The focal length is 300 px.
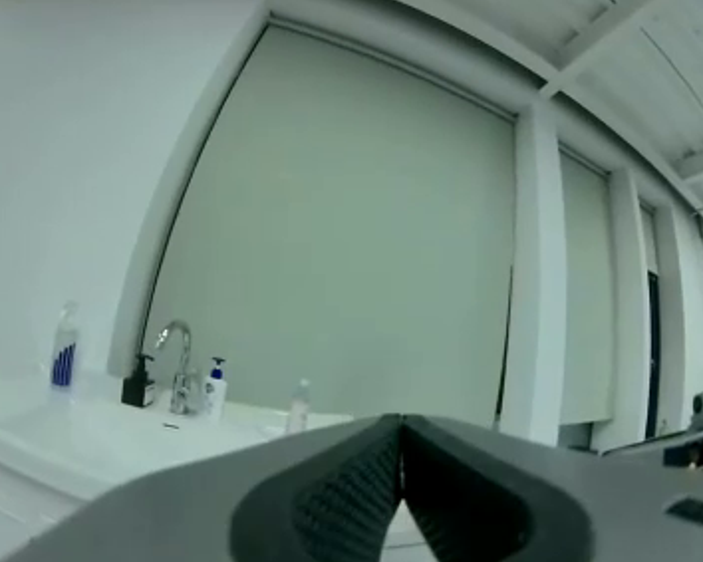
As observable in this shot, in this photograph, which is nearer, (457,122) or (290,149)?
(290,149)

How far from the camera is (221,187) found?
1.11m

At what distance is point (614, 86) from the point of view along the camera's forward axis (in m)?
1.29

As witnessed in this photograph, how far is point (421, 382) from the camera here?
1.20 metres

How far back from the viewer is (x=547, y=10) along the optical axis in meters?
1.06

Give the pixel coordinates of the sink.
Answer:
[70, 429]

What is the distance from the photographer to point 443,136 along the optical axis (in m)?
1.40

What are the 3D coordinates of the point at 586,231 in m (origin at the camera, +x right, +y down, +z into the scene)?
(1.510, -0.320, 1.560)

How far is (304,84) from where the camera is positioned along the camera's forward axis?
125.3 centimetres

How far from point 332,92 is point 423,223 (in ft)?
2.49

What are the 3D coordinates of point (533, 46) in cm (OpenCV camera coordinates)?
(102.9, -141.5, 128.8)

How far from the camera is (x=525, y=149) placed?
56.65 inches

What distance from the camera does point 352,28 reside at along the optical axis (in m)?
1.27

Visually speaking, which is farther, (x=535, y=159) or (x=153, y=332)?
(x=535, y=159)

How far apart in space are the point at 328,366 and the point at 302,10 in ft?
5.54

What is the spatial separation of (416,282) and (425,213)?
32.8 centimetres

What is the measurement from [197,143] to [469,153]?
4.213ft

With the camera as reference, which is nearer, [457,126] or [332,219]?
[332,219]
